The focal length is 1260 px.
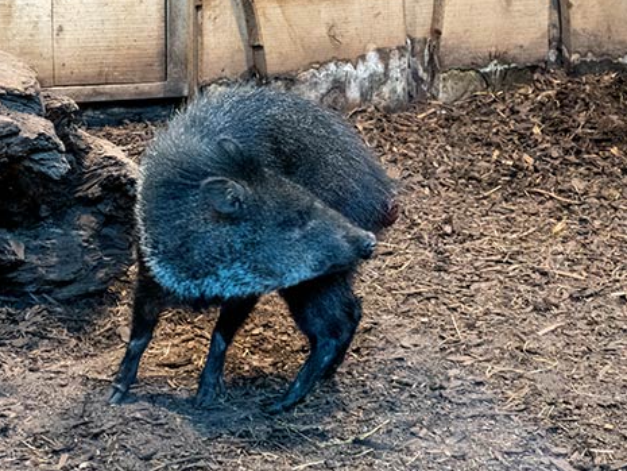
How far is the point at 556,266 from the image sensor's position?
5.61m

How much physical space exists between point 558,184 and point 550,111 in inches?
25.0

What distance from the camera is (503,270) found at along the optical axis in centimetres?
558

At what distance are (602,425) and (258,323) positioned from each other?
1547mm

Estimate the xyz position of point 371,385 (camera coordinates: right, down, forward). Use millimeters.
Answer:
(215, 556, 4691)

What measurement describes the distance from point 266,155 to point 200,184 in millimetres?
308

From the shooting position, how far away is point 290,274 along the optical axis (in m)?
4.43

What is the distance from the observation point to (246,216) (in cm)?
445

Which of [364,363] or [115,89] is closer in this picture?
[364,363]

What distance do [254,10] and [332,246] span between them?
250cm

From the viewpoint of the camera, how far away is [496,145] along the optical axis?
6580mm

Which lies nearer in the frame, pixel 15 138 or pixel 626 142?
pixel 15 138

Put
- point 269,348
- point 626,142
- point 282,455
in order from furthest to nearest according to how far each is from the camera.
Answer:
point 626,142
point 269,348
point 282,455

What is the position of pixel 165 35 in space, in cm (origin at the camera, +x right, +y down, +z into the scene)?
(-79, -106, 668)

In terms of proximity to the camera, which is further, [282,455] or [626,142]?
[626,142]

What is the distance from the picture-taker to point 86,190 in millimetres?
5199

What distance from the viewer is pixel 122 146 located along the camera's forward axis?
20.8ft

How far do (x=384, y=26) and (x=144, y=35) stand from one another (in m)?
1.29

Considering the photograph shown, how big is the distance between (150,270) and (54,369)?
574 millimetres

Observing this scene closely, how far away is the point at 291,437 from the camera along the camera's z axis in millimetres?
4302

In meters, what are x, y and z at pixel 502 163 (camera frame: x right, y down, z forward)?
(0.95, -0.36, 6.43)

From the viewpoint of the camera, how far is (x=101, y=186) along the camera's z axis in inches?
206

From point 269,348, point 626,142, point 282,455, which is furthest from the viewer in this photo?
point 626,142
